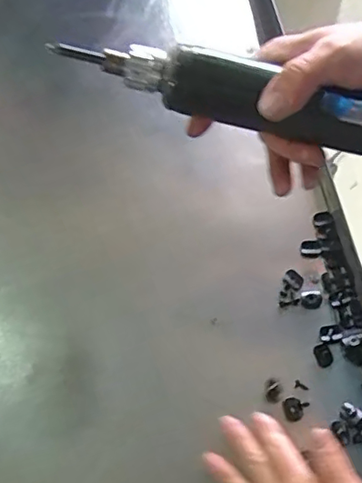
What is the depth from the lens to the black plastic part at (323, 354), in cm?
48.6
